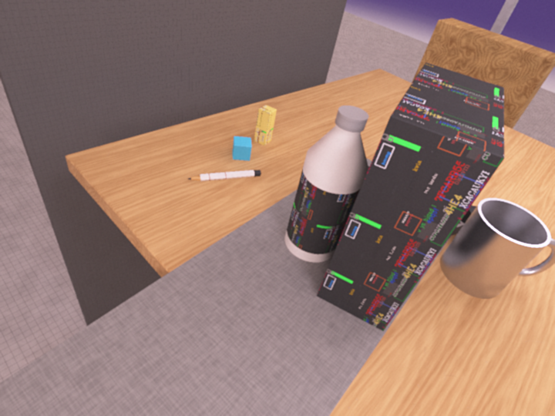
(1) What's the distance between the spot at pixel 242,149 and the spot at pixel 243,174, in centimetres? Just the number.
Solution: 5.0
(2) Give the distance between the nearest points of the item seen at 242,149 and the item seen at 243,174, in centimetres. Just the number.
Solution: 3.4
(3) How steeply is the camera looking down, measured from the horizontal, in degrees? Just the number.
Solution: 41
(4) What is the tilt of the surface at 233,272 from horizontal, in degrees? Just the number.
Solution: 0
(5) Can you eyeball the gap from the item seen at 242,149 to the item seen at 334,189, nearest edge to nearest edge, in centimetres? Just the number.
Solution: 15.4
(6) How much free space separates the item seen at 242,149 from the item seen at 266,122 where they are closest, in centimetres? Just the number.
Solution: 3.4
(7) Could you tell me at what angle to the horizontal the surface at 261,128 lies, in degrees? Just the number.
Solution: 90
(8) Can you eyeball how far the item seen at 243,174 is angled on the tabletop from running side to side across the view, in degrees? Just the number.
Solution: 20
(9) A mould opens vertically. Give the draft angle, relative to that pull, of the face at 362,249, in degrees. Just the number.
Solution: 0
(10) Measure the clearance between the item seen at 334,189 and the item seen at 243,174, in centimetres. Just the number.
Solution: 11.0
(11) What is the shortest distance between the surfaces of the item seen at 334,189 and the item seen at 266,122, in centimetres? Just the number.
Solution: 19.4
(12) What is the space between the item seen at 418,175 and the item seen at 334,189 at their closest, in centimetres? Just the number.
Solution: 0.5
